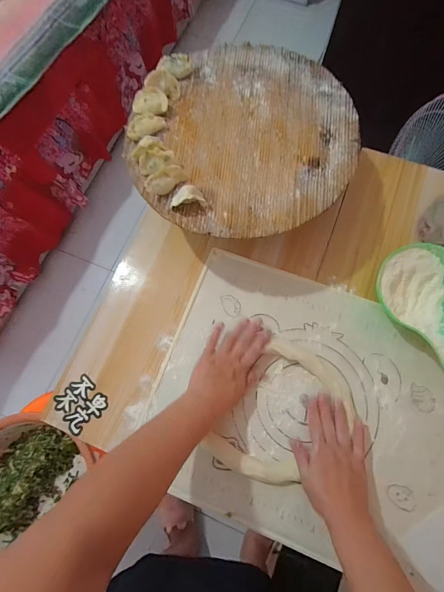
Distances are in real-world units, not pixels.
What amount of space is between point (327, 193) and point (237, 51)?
1.013 feet

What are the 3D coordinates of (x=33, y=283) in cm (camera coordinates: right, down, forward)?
(-71.8, -4.7, 110.3)

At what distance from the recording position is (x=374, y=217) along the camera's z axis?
55.8cm

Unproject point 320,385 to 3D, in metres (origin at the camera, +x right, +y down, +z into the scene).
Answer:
(0.158, 0.143, 0.464)

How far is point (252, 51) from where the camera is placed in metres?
0.498

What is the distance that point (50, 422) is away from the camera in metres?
0.475

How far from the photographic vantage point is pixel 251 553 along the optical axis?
29.47 inches

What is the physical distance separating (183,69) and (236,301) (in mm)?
397

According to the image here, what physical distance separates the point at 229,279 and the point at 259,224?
13.9cm

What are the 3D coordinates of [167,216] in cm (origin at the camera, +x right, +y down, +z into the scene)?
(-8.0, -11.7, 42.6)

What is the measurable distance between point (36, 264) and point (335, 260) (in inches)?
39.44

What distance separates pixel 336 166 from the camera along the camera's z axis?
0.436m

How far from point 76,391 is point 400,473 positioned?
0.531 m

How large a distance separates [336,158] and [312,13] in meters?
1.488

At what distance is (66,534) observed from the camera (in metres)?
0.222

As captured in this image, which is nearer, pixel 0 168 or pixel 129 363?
pixel 129 363

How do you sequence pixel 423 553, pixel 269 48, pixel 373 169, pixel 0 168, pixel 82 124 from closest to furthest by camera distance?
pixel 423 553 → pixel 269 48 → pixel 373 169 → pixel 0 168 → pixel 82 124

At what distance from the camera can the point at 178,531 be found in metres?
0.819

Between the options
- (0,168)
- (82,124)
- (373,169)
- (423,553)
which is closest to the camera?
(423,553)

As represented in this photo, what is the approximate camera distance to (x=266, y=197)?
425 millimetres

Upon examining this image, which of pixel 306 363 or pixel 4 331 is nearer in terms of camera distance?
pixel 306 363

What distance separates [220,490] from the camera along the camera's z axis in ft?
1.436

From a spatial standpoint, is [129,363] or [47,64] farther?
[47,64]
